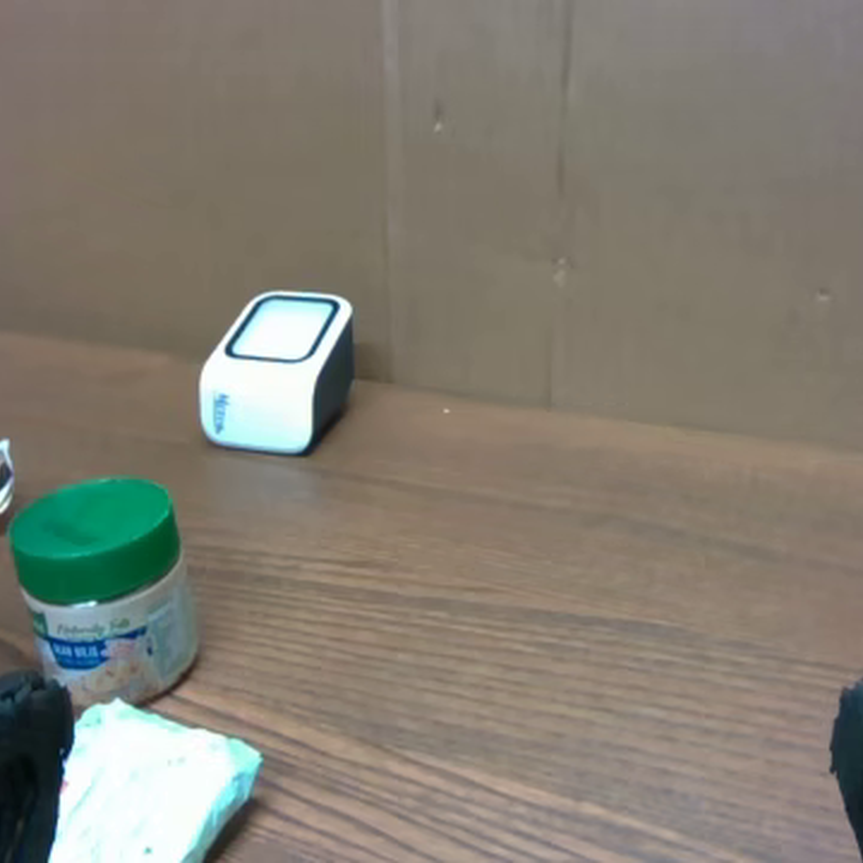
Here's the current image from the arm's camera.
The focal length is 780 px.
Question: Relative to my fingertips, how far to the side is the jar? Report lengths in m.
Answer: left by 0.155 m

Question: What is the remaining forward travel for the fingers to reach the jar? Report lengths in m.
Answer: 0.200 m

